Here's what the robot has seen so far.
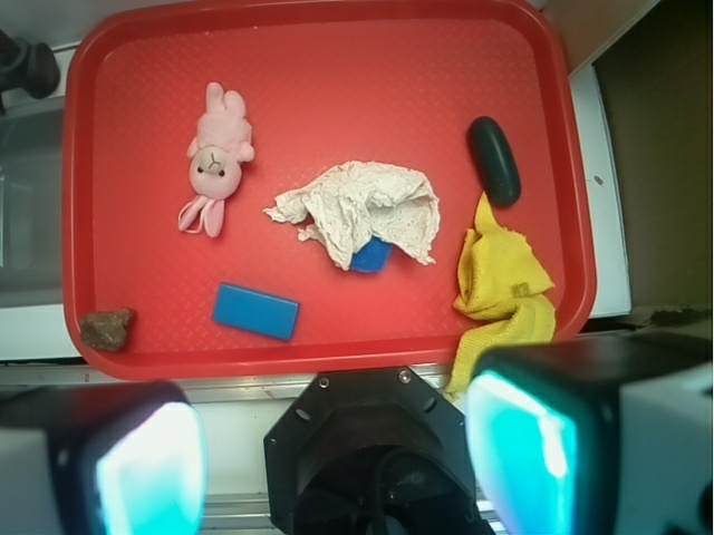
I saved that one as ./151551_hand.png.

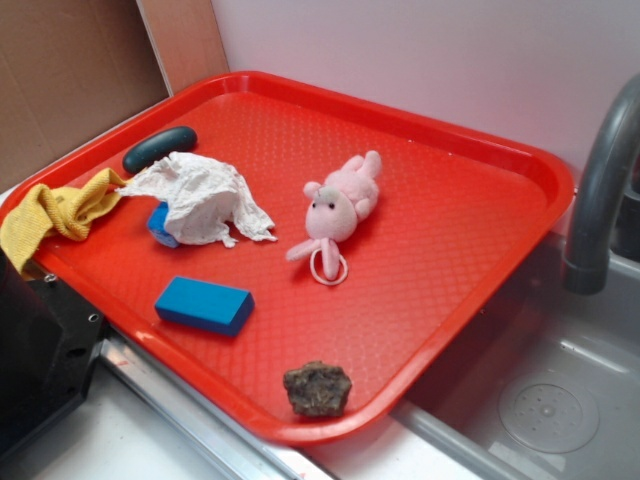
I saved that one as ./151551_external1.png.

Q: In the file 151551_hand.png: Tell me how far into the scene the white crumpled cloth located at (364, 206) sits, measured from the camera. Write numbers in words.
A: Twenty-five centimetres
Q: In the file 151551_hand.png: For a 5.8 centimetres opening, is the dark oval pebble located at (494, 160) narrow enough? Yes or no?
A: Yes
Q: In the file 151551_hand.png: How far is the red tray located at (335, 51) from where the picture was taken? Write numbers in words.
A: Thirty centimetres
